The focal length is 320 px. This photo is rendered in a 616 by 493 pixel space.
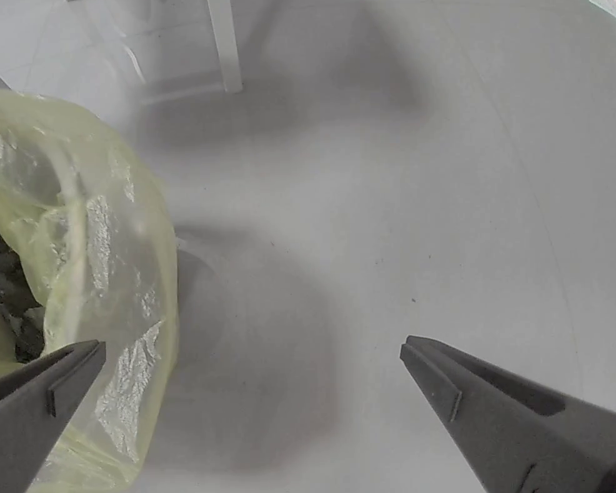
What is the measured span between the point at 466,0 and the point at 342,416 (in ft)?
2.44

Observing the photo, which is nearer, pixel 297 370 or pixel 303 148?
pixel 297 370

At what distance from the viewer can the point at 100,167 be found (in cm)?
12.4

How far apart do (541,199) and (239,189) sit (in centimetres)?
43.0

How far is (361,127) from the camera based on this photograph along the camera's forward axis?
0.43m

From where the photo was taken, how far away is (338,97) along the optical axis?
0.43 m

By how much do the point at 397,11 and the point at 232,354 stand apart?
606mm

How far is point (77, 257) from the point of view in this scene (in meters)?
0.11

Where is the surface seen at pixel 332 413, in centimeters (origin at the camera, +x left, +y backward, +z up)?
(-3.1, -34.9, -18.3)

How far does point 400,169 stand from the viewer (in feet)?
1.37

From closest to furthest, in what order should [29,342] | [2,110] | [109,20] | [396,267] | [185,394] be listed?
[2,110] → [29,342] → [185,394] → [396,267] → [109,20]

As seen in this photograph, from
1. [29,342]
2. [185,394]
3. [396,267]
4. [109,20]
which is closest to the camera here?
[29,342]

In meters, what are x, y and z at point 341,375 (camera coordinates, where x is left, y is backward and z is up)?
(-0.039, -0.359, -0.142)

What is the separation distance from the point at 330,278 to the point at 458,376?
29.9 cm

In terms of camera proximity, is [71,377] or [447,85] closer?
[71,377]

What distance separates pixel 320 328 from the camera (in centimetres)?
36.8

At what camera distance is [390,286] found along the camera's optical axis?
38.4 centimetres

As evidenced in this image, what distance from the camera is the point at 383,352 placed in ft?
1.21

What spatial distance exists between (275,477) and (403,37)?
0.65 m

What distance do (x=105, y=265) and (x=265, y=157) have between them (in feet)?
1.04

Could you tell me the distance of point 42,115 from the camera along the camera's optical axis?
0.402 ft

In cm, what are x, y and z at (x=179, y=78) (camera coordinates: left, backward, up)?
(19.1, -42.0, 25.2)

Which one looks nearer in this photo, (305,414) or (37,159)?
(37,159)
